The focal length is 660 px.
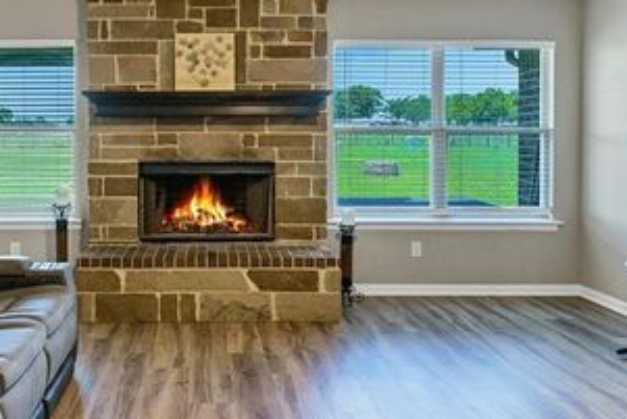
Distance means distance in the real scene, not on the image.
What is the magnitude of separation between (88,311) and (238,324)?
106 cm

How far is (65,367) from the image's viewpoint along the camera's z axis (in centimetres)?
320

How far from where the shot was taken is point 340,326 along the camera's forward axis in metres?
4.69

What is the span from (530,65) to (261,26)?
7.55ft

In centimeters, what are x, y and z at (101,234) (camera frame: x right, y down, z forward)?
(-165, 19, 495)

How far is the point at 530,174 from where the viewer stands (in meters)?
5.87

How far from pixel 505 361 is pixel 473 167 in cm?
211

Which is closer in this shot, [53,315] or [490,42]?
[53,315]

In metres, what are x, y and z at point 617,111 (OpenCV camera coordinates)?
(2.20, -0.75, 5.31)

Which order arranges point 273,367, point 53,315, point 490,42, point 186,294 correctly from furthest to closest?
point 490,42
point 186,294
point 273,367
point 53,315

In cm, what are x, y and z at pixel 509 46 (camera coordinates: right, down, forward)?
(157, -135, 569)

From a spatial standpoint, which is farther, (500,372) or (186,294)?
(186,294)

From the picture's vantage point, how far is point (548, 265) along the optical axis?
19.1 feet

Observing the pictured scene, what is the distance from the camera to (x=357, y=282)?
221 inches

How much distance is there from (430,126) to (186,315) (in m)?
2.58

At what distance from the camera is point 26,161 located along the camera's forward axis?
5.07m

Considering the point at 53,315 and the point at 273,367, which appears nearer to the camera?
the point at 53,315

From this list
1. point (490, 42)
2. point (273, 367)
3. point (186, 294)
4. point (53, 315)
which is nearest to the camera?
point (53, 315)

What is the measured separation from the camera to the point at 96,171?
4.91 m

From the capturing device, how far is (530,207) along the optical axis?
5.87 m

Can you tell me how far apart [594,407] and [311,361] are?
139 cm

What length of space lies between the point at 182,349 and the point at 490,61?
11.5 ft

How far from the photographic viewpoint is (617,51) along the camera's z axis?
5.27 metres
